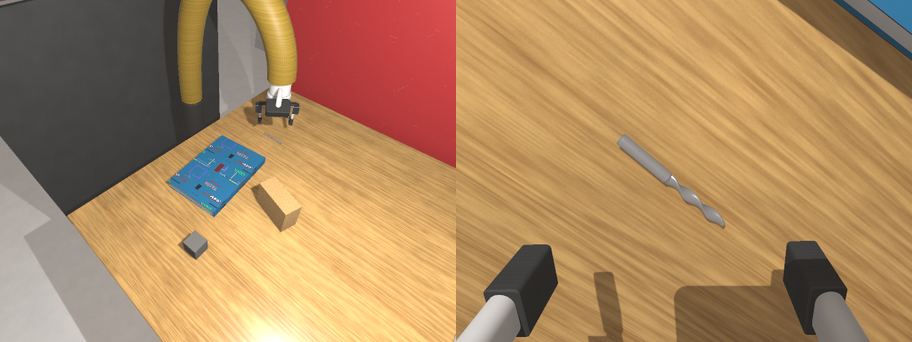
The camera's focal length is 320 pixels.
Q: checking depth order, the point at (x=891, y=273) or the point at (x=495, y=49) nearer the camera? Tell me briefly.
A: The point at (x=495, y=49) is closer to the camera.
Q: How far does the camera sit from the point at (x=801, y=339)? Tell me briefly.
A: Roughly 8.0 inches.
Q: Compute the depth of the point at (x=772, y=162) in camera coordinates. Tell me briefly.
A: I'd say 6.4 inches.
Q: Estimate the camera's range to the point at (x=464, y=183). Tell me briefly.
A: Depth: 6.7 inches.
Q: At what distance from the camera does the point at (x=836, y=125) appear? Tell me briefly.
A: Depth: 6.1 inches.
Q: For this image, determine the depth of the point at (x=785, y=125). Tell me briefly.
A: Somewhere near 6.1 inches.
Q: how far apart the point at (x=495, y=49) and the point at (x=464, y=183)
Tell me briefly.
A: Looks like 2.9 inches.
